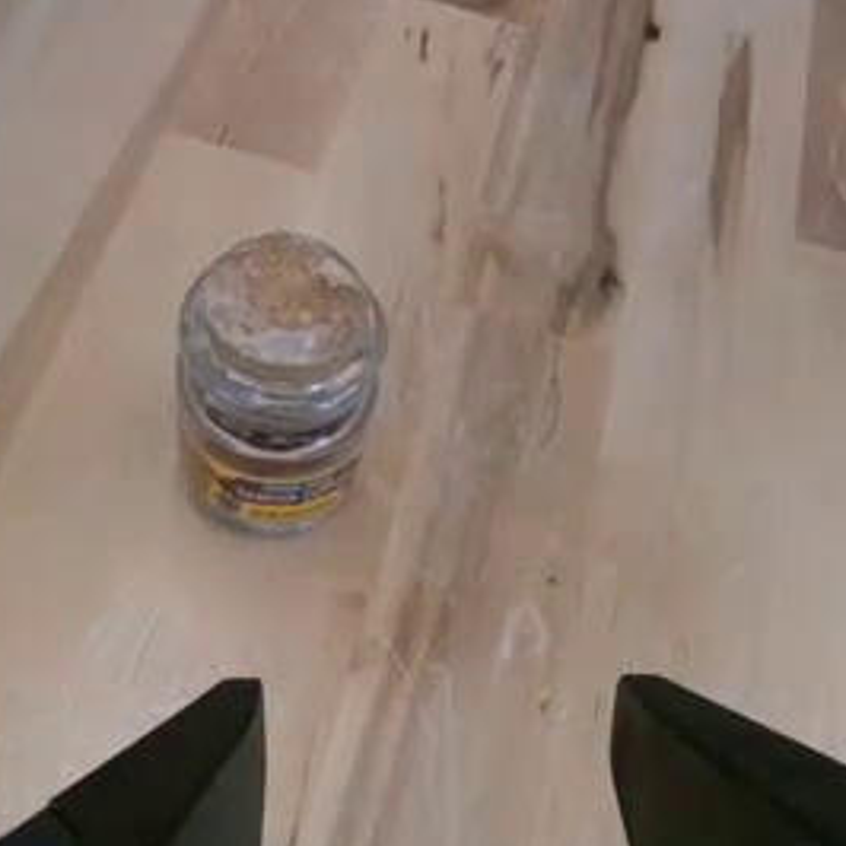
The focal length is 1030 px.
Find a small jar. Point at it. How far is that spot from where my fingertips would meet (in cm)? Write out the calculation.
Where the fingertips would meet: pixel (415, 736), depth: about 11.0 cm
Small jar: pixel (281, 319), depth: about 18.7 cm
Ahead = object depth - fingertip depth = 18.7 - 11.0 = 7.7 cm
Right of the fingertips: about -1.7 cm
Down from the fingertips: about -6.2 cm
Total distance = sqrt(ahead^2 + right^2 + down^2) = sqrt(7.7^2 + (-1.7)^2 + (-6.2)^2) = 10.0 cm
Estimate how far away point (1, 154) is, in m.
0.274
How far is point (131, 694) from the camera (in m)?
0.213
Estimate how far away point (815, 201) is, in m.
0.297
